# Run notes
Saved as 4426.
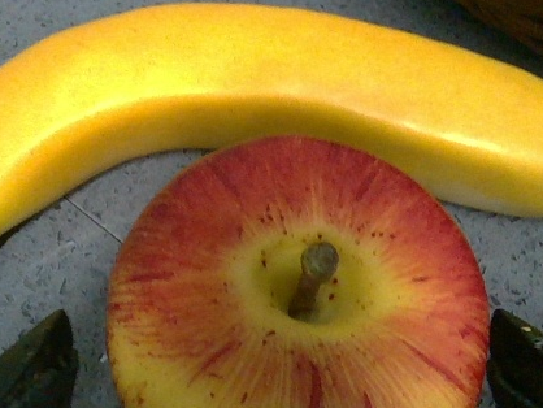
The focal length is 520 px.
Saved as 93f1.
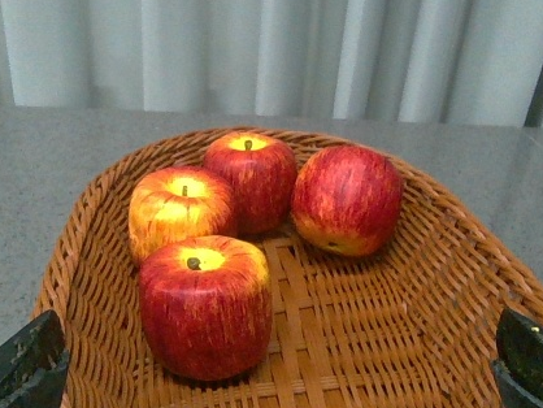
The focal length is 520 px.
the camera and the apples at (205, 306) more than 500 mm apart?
no

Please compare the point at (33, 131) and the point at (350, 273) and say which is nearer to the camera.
the point at (350, 273)

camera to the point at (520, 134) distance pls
657 mm

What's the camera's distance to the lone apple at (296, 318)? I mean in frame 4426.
85 mm

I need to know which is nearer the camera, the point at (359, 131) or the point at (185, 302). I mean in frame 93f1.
the point at (185, 302)

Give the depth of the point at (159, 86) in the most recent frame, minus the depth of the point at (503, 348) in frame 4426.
534 mm

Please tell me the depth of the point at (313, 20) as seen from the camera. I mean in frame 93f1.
637 mm

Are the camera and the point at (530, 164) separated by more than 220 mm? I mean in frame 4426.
no

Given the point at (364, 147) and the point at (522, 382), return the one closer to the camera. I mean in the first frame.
the point at (522, 382)

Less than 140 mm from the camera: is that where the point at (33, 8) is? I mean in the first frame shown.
no

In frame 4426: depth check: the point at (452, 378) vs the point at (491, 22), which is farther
the point at (491, 22)

